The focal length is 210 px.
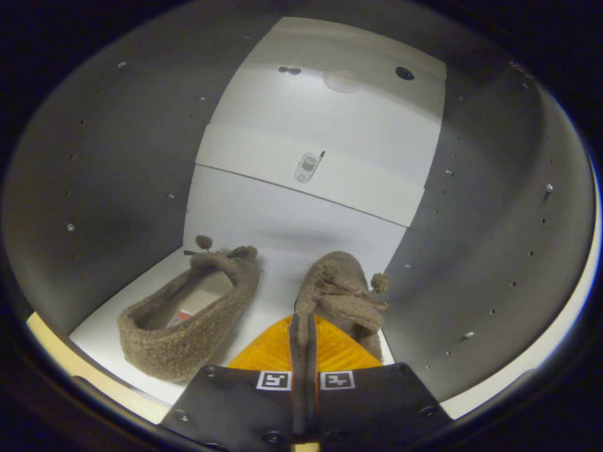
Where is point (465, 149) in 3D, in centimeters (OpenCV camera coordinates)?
(20.8, -11.6, 18.3)

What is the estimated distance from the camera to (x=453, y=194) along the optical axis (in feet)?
0.652

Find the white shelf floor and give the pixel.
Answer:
[106,326]

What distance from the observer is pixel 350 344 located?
0.096 m

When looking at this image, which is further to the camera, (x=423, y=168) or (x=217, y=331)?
(x=423, y=168)

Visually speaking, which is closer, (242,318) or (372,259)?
(242,318)

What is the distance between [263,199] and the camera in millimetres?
286

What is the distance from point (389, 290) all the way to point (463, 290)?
140 mm

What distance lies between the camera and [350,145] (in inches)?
10.39

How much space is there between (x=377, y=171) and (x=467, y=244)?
170 millimetres

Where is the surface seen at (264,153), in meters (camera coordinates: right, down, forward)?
(-0.051, -0.116, 0.269)

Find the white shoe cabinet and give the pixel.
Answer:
[106, 189]

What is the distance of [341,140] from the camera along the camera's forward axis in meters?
0.262

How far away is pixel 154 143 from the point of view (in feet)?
0.541

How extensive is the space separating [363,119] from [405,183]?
0.125m

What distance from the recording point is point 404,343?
18.1 cm

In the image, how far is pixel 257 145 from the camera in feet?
0.872

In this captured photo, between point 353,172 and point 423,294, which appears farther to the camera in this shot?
point 353,172

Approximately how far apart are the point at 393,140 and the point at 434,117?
108 mm
